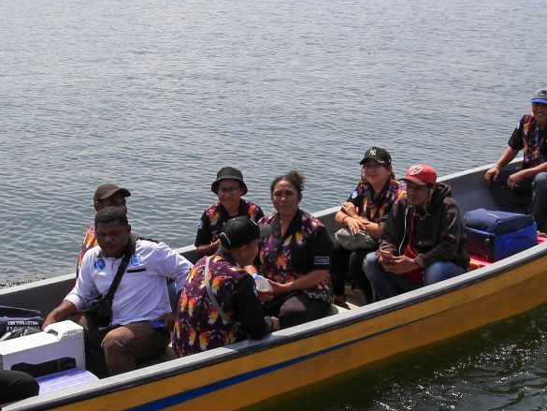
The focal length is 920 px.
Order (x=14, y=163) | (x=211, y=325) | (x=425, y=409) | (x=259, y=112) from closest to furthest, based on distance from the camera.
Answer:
(x=211, y=325), (x=425, y=409), (x=14, y=163), (x=259, y=112)

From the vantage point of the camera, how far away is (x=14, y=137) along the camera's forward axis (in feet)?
47.4

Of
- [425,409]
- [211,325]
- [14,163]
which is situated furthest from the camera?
[14,163]

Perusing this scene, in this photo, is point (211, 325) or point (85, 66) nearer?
point (211, 325)

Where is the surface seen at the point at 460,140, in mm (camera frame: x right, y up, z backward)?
(2940, 1021, -15119)

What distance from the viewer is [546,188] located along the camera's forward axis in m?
10.0

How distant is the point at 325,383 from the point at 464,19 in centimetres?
2209

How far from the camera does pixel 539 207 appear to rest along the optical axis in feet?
33.1

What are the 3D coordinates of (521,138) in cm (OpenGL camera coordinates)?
(263, 72, -1029)

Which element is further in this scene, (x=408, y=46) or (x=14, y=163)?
(x=408, y=46)

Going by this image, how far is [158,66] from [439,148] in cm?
787

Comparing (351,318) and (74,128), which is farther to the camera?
(74,128)

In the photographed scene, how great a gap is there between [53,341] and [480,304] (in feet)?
13.0

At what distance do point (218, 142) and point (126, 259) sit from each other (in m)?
8.28

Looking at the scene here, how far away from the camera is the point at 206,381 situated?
6350 mm

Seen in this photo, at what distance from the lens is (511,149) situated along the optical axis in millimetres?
10312

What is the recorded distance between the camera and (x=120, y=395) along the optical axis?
585 cm

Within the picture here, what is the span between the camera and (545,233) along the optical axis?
10.1 meters

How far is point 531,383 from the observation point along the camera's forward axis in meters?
8.03

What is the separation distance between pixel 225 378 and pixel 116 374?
0.80 metres

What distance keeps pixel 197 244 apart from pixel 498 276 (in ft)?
8.51

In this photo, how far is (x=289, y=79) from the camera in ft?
63.5

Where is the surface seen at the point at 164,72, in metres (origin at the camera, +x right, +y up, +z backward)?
(-2.34, 2.84, -19.66)
